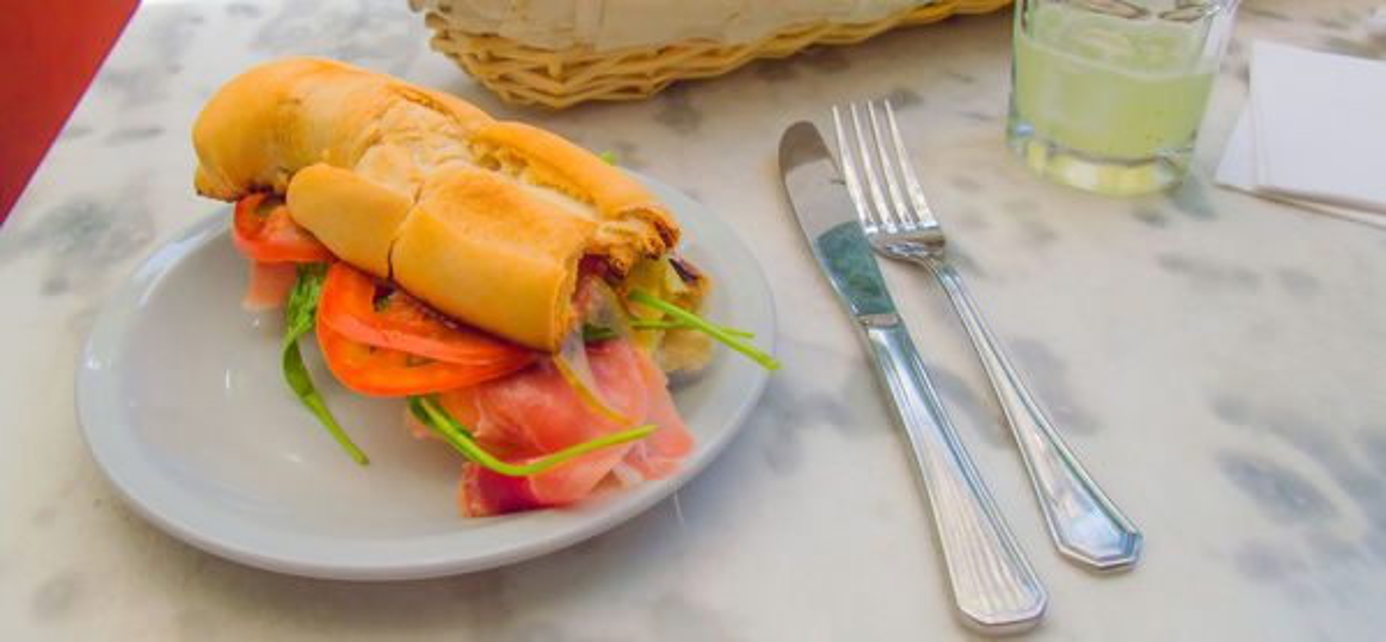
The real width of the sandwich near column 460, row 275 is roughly 10.5 cm.
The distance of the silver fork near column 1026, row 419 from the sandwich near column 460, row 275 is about 16.7 cm.
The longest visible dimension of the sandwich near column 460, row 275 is 16.5 cm.
